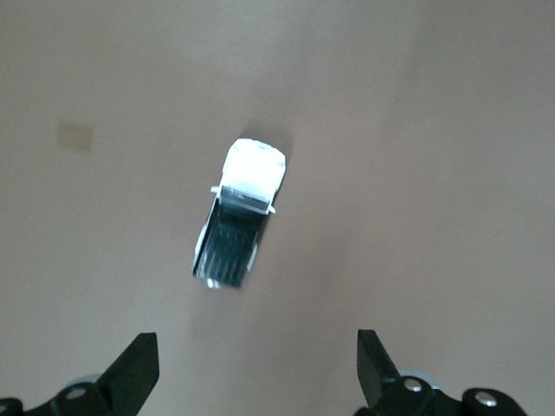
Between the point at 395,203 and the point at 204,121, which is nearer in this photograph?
the point at 204,121

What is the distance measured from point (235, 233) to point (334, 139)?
0.407 ft

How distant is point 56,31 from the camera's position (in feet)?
0.907

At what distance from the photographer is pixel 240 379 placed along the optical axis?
0.359m

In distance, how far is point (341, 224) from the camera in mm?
329

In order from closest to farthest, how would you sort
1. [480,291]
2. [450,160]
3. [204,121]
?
[204,121] < [450,160] < [480,291]

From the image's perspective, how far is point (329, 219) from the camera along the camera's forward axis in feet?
1.071

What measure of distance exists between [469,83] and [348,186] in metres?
0.144

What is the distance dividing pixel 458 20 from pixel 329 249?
236 millimetres

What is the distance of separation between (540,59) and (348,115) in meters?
0.184

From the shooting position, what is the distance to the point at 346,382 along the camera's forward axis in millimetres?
369

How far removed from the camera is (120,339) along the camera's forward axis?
1.117 feet

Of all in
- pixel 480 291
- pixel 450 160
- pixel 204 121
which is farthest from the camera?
pixel 480 291

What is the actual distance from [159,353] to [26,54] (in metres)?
0.298

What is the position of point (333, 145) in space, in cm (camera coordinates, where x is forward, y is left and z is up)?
(31.1, -5.1, 5.7)

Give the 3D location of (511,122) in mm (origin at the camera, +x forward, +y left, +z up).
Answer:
(317, -223, 82)

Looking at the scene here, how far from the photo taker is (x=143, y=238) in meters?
0.319

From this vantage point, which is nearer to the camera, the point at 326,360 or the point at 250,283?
the point at 250,283

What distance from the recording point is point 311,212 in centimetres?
32.4

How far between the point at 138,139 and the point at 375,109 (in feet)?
0.705

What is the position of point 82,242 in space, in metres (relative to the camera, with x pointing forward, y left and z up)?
(0.316, 0.183, -0.032)

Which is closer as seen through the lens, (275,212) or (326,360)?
(275,212)

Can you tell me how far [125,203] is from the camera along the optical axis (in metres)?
0.311
